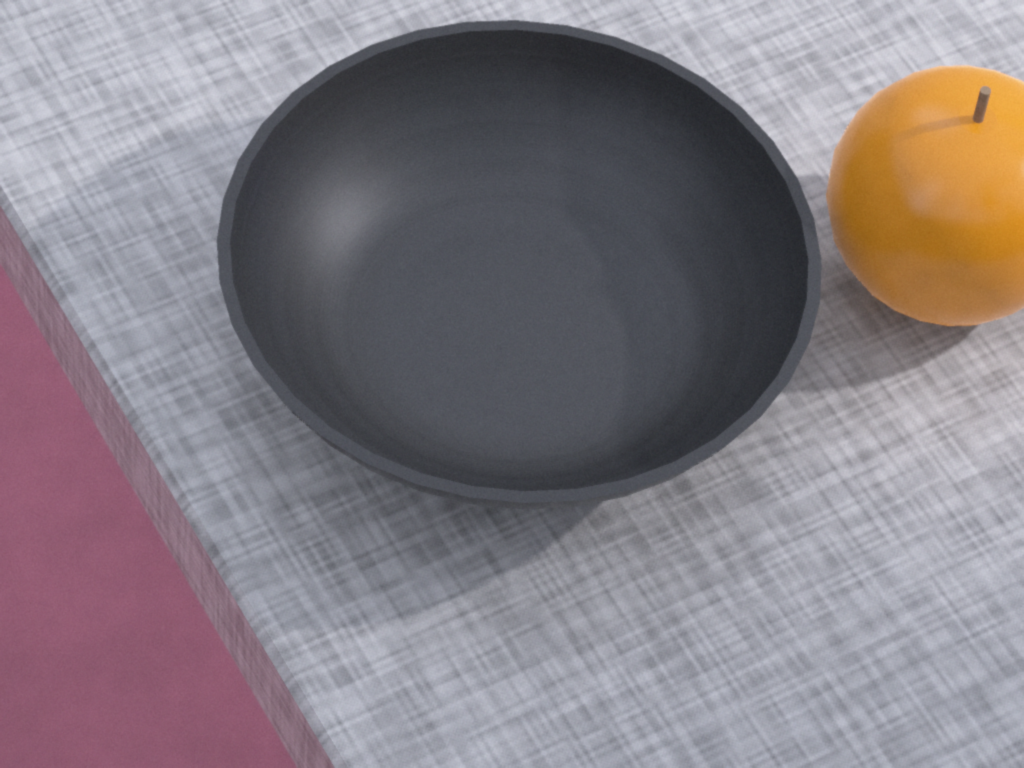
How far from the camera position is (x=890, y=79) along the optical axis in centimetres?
92.5

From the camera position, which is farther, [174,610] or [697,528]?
[174,610]

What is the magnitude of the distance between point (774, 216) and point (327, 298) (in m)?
0.105

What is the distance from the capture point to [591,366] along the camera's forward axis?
86.3 cm

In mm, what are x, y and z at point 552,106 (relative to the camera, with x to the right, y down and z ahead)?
(10, -66, 889)

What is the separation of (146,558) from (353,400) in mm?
830

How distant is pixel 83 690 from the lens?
1624 mm

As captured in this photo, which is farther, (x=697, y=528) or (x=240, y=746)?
(x=240, y=746)

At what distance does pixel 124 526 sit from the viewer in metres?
1.675

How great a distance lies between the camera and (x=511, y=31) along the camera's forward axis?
88.2 cm

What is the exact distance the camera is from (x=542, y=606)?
2.722ft

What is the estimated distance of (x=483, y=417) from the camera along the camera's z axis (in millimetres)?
853

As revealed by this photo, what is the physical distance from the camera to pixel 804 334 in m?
0.836

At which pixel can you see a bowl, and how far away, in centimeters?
(519, 263), 87.9 centimeters

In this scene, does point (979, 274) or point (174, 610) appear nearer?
point (979, 274)

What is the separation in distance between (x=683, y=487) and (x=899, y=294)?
67 millimetres

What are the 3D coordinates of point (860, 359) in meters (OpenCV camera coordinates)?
(0.081, -0.006, 0.875)

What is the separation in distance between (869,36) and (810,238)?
9.9 centimetres
